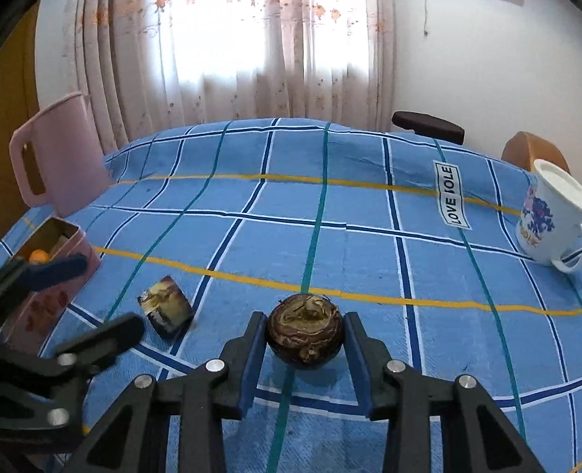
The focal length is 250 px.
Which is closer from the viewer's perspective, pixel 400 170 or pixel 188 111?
pixel 400 170

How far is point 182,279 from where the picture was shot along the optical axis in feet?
0.61

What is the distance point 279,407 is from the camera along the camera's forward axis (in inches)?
4.30

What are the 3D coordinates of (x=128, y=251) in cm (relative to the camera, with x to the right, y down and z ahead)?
(-17.4, 1.3, 22.0)

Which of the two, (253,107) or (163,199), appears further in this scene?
(253,107)

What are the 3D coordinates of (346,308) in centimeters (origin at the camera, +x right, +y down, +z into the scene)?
(3.7, 4.8, 15.8)

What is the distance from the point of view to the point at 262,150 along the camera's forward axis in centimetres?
31.8

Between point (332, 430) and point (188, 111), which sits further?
point (188, 111)

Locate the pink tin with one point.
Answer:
(47, 308)

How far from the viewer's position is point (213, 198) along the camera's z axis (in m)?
0.28

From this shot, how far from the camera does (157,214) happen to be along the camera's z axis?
27.2 centimetres

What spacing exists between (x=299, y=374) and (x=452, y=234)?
0.664 ft

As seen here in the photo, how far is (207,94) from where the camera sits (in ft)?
3.36

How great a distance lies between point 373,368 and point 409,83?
2.56 metres

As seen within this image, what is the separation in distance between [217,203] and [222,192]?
0.03m

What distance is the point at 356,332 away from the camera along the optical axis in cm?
9.5

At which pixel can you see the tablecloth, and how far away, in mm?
(340, 228), 226 mm

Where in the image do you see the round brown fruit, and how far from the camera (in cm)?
(305, 331), 10.4 cm

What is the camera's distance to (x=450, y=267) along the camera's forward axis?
178 millimetres

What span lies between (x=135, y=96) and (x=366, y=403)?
1.16m
